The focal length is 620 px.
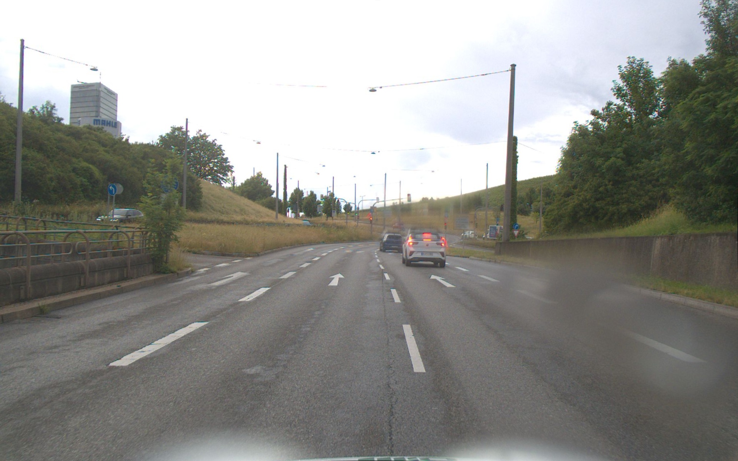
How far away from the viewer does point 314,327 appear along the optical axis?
929cm

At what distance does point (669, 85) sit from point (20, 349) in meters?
18.3

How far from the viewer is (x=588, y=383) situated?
6.15 meters

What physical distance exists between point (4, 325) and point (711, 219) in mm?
17710

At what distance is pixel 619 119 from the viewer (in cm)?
3303

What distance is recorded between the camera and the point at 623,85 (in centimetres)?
3395

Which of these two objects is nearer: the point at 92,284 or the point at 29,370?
the point at 29,370

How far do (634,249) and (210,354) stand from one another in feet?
53.7

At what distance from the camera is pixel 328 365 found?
6.77m

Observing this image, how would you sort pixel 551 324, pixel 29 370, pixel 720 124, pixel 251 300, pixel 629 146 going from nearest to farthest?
1. pixel 29 370
2. pixel 551 324
3. pixel 251 300
4. pixel 720 124
5. pixel 629 146

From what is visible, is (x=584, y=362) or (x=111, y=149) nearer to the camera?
(x=584, y=362)

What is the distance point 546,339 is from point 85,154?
192ft

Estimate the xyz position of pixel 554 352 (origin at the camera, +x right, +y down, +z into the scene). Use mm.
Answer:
(2181, 1461, 7549)

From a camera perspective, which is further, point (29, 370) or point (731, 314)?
point (731, 314)

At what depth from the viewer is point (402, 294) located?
14125 mm

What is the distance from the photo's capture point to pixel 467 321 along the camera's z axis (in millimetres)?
10024

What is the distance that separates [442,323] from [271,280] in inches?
356

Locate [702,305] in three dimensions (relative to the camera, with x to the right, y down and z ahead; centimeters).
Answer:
(653, 150, 1239)

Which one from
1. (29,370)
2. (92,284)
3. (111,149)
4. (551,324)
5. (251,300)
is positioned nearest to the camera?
(29,370)

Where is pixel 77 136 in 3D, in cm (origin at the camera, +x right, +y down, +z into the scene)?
(-3247, -936, 6770)

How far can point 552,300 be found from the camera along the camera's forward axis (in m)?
13.1

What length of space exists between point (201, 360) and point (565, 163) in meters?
31.5

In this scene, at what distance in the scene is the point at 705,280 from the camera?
15161 millimetres
